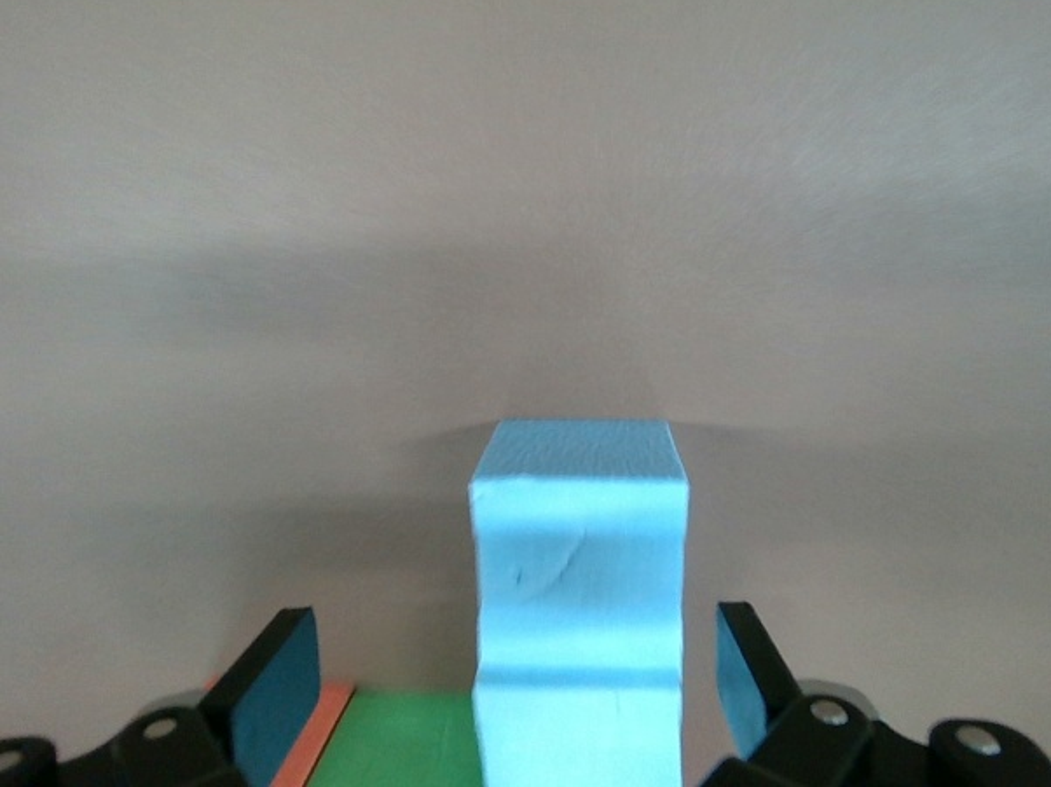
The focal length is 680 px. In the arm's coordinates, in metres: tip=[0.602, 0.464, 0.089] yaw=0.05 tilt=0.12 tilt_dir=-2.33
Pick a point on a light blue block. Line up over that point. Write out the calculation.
Light blue block: at (580, 604)
Where the gripper would land: (530, 568)
Offset right in the picture ≈ 0.014 m
Offset up in the picture ≈ -0.012 m
Picture right, in the arm's axes = (cos(yaw), sin(yaw)) = (cos(0.05), sin(0.05)) = (0.999, 0.050)
Picture up, in the arm's axes = (-sin(yaw), cos(yaw)) = (-0.050, 0.999)
Move = offset right × picture right + offset up × picture up = 0.014 × (0.999, 0.050) + (-0.012) × (-0.050, 0.999) = (0.015, -0.011) m
New position = tip + move = (0.602, 0.464) + (0.015, -0.011) = (0.617, 0.453) m
Length of the move = √(0.015² + (-0.011)²) = 0.019 m
Already lined up (within 0.02 m)? 0.019 < 0.02, so yes
